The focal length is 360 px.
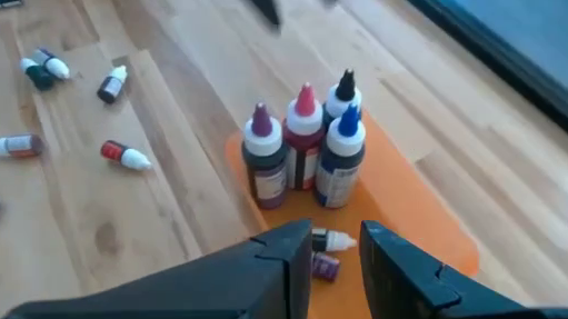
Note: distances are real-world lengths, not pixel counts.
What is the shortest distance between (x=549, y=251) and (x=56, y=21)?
62.2cm

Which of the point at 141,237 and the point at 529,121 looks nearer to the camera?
the point at 141,237

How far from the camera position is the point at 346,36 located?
47.9 cm

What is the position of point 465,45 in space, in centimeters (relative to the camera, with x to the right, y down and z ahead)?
(24.0, -15.2, 46.6)

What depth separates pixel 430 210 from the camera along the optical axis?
1.101 feet

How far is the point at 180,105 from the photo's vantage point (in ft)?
1.342

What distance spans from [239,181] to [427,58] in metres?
0.293

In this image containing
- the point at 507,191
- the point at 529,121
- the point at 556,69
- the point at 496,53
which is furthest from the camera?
the point at 556,69

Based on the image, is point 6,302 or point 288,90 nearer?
point 6,302

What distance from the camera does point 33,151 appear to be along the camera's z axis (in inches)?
14.20

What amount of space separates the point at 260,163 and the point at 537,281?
0.858ft

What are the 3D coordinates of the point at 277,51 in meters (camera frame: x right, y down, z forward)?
(-0.007, -0.136, 0.460)

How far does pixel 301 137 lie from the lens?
28.0 cm

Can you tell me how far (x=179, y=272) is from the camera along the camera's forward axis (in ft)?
0.205

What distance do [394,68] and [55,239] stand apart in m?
0.402

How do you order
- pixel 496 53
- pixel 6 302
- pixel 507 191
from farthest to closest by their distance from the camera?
pixel 496 53 → pixel 507 191 → pixel 6 302

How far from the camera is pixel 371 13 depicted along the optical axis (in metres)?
0.508

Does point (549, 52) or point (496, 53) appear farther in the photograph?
point (549, 52)

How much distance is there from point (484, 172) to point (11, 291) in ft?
1.438

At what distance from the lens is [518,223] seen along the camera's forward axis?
0.327 m

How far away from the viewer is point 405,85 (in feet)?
1.410

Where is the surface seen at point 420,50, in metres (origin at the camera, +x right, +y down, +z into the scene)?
(0.179, -0.143, 0.465)

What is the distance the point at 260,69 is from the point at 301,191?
6.90 inches
